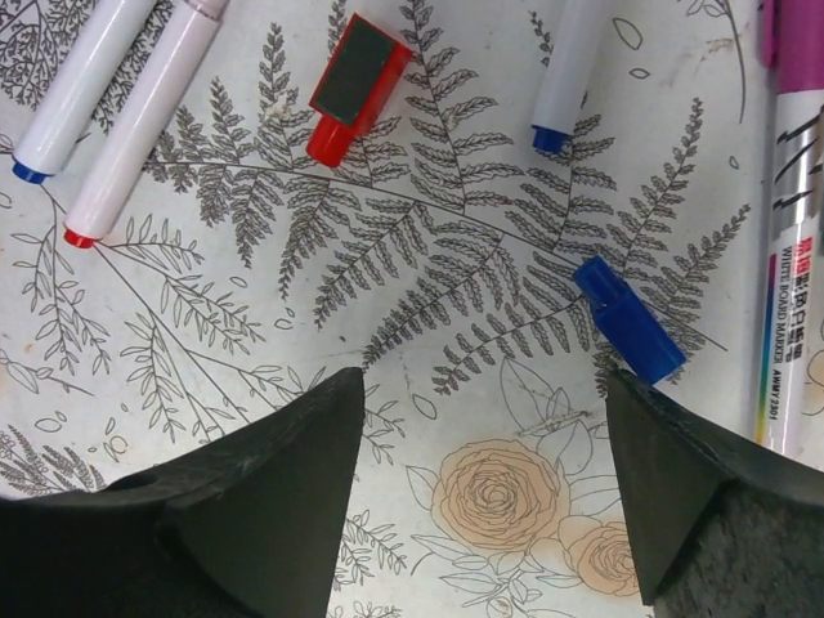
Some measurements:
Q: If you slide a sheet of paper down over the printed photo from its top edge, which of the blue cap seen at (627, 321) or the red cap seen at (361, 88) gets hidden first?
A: The red cap
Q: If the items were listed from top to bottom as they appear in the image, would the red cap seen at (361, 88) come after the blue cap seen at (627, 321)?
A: No
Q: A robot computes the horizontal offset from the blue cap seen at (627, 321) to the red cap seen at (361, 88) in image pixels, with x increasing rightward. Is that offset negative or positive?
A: Negative
